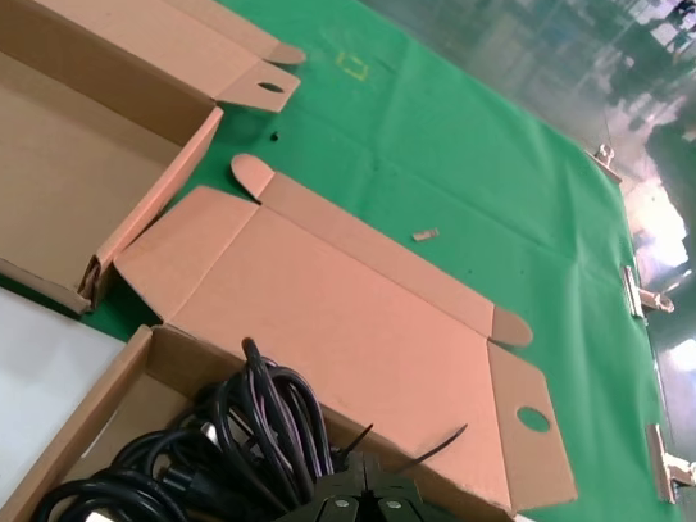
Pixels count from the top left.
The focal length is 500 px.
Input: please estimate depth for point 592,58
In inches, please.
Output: Roughly 136.2 inches from the viewpoint.
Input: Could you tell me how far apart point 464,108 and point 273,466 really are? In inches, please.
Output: Somewhere around 22.5 inches.
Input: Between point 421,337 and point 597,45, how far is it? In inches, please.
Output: About 159.2 inches apart.
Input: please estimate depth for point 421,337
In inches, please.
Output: Point 421,337 sits about 15.3 inches away.
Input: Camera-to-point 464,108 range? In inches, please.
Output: I'd say 26.6 inches.
